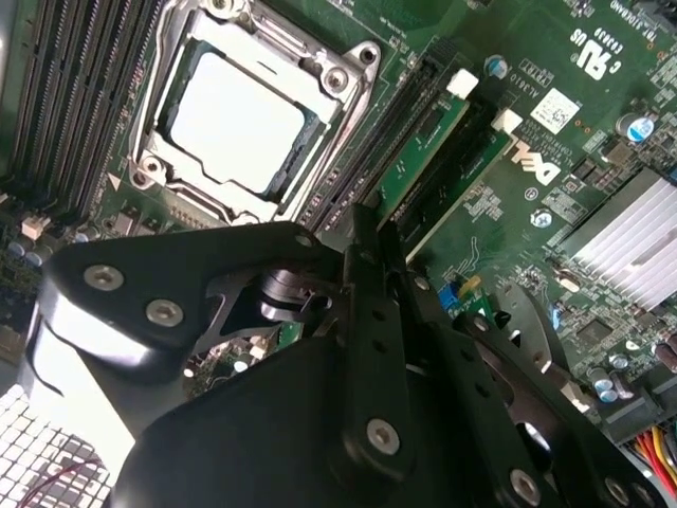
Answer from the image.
**Turn the picture a quarter turn clockwise: would the CPU be below or above the ribbed heatsink?
[a] below
[b] above**
b

**In a top-to-bottom list of what's in the photo, would the ribbed heatsink be placed ahead of the ram?
[a] yes
[b] no**
b

**If a level laser beam moves downward across the image from its top, which of the ram or the ribbed heatsink does it cross first?
[a] the ribbed heatsink
[b] the ram**
b

**Which half of the picture would contain the ribbed heatsink, right or left, after a flip that keeps the left and right edges where they are?
[a] right
[b] left**
a

**Suppose the ram gets carried past the CPU to its far side. Would it go left or right across the image?
[a] right
[b] left**
b

